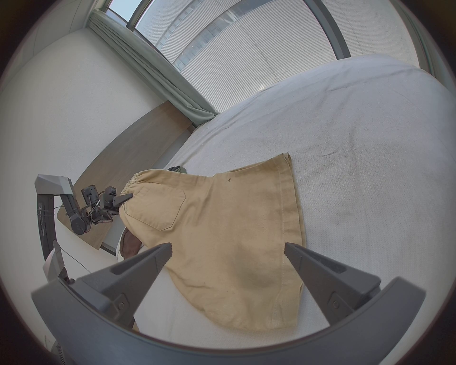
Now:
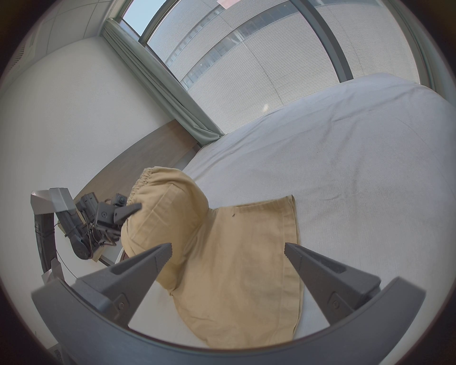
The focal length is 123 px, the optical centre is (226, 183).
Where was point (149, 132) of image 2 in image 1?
[142, 115]
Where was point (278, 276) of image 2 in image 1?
[277, 231]
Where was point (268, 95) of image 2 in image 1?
[264, 73]
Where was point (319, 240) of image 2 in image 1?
[319, 192]
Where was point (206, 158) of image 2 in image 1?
[201, 136]
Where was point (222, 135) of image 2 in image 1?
[217, 113]
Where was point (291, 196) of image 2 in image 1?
[287, 154]
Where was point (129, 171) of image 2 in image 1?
[124, 155]
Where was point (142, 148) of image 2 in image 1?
[136, 131]
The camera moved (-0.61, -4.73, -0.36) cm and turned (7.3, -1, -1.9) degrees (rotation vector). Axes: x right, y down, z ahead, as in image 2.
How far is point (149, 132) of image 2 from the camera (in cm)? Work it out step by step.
Match in image 1: (142, 115)
Lens distortion: too large to triangulate
Estimated depth ~ 103.3 cm
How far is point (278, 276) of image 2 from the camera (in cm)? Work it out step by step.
Match in image 1: (277, 231)
Lens distortion: too large to triangulate
Estimated depth ~ 14.1 cm
